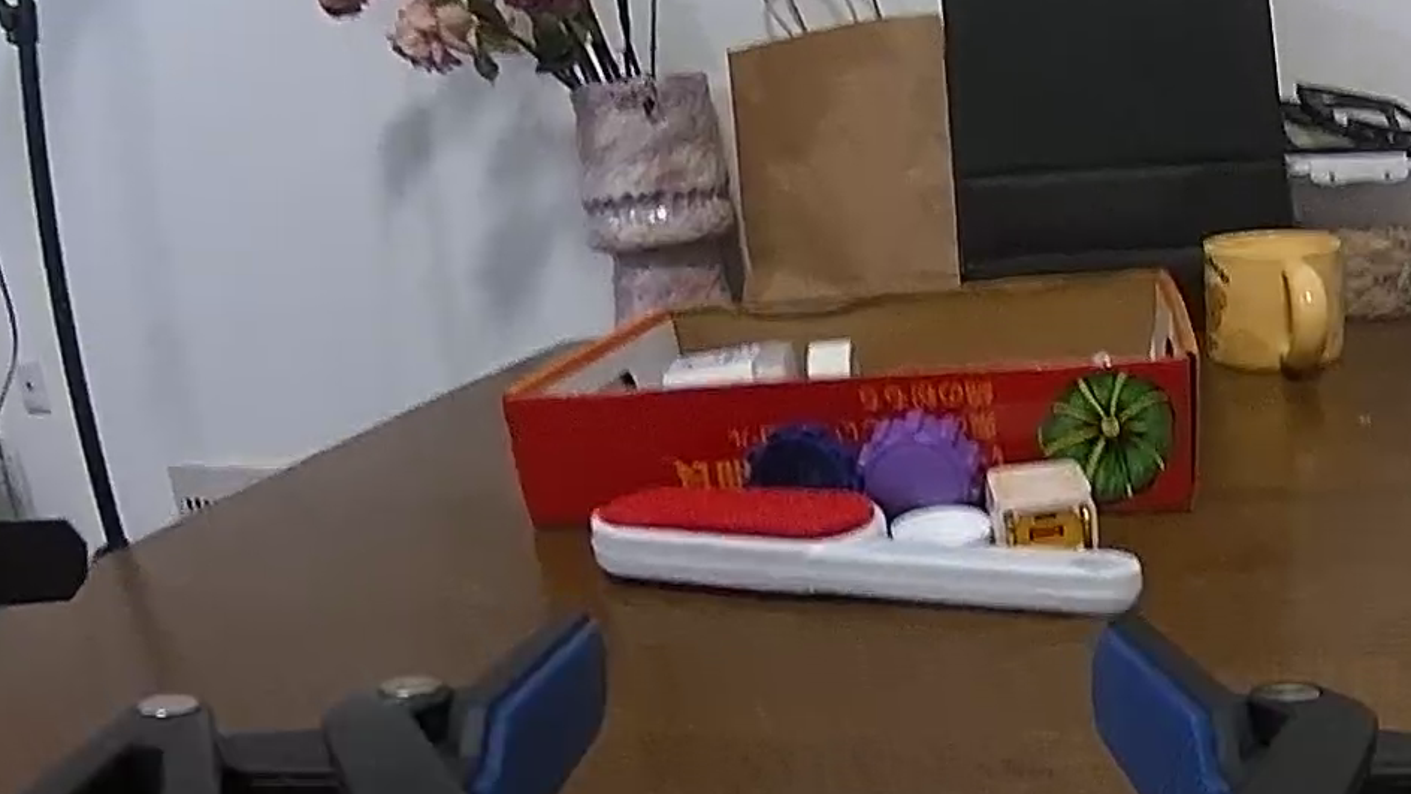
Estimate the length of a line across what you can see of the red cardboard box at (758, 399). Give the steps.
Physical size ~ 32.2 cm
Opposite edges: (504, 407), (1194, 388)
Apparent size = sqrt((1194 - 504)**2 + (407 - 388)**2) = 690 px
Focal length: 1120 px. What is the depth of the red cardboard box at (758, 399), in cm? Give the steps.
Distance from the camera = focal length * physical size / apparent size = 1120 * 32.2 / 690 = 52.3 cm
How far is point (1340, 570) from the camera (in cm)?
39.3
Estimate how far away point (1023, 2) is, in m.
0.803
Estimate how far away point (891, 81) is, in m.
0.894
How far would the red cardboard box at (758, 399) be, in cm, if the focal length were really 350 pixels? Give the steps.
Distance from the camera = focal length * physical size / apparent size = 350 * 32.2 / 690 = 16.3 cm
